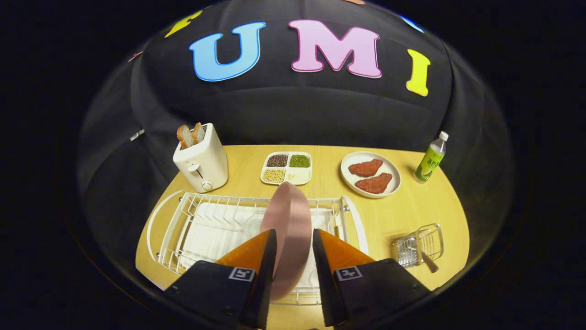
- how far away is the white dish at (371, 174) from the camera in this shot
Use inches.
- 16.9 in
- I want to know how far the glossy cream toaster at (201, 162) is from the camera. Use inches.
- 13.2 in
- which one is more distant the spot at (277, 95) or the table at (403, 215)
- the spot at (277, 95)
- Who is nearer to the camera, the spot at (315, 170) or the dish rack at (192, 224)?
- the dish rack at (192, 224)
- Depth to the spot at (311, 162), please. Use inches.
- 18.7 in
- Guess how far the spot at (353, 112) is from the lens. Use inches.
- 21.0 in
- How far is it from the dish rack at (192, 224) over to the glossy cream toaster at (201, 162)? Use inches.
- 7.9 in
- Measure the straight-line distance from the table at (403, 215) to the white dish at (371, 174). Use inches.
- 7.1 in
